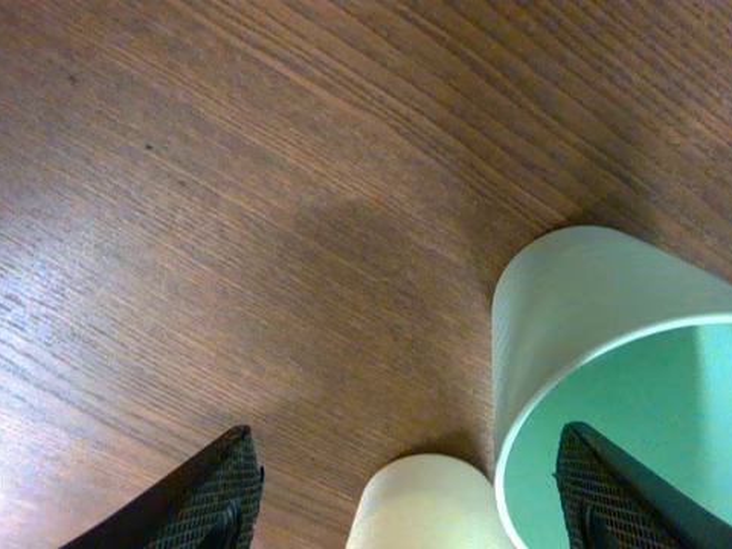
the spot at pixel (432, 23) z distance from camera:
0.14 meters
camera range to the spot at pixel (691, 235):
0.16 meters
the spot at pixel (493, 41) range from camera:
0.14 meters
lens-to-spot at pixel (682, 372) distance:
0.14 meters
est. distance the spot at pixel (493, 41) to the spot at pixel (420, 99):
0.03 meters
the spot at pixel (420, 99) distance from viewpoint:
0.15 meters
